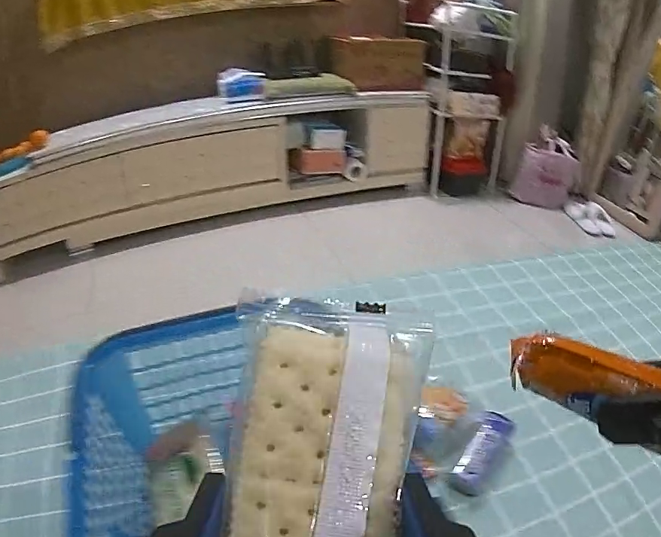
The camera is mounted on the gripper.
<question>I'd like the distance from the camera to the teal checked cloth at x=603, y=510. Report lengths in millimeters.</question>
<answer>Estimated at 300 mm.</answer>
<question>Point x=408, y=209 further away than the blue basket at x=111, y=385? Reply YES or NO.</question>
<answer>YES</answer>
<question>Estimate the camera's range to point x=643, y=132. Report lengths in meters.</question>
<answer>Somewhere near 2.21 m.</answer>
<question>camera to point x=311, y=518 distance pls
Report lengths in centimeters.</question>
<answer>Roughly 10 cm.</answer>
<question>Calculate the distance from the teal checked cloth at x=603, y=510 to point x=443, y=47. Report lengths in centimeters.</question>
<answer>I get 163 cm.</answer>
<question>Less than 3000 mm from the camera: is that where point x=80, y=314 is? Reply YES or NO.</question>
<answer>YES</answer>
